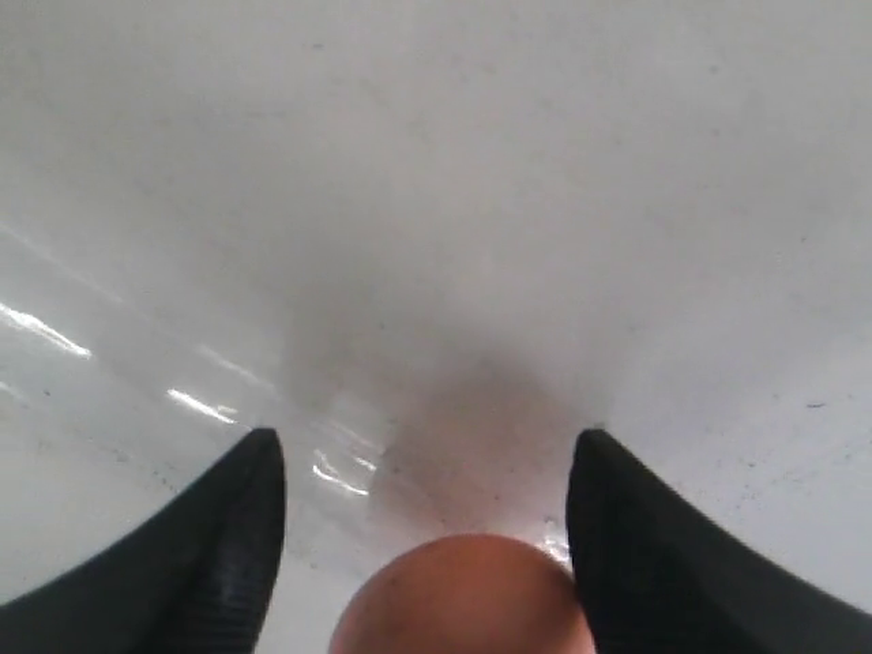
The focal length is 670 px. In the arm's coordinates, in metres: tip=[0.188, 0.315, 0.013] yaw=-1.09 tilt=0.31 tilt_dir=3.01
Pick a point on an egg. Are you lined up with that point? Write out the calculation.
Egg: at (463, 600)
Going straight down, the gripper lands at: (440, 436)
Error right in the picture ≈ 0.008 m
Error up in the picture ≈ -0.006 m
Picture right, in the arm's axes = (cos(yaw), sin(yaw)) = (cos(-1.09), sin(-1.09)) = (0.462, -0.887)
Picture up, in the arm's axes = (-sin(yaw), cos(yaw)) = (0.887, 0.462)
Move = error right * picture right + error up * picture up = 0.008 * (0.462, -0.887) + (-0.006) * (0.887, 0.462) = (-0.002, -0.010) m
Target = tip + move = (0.188, 0.315) + (-0.002, -0.010) = (0.186, 0.305) m
Distance to move = sqrt((-0.002)^2 + (-0.010)^2) = 0.010 m
Lined up (within 0.02 m)? 0.010 < 0.02, so yes
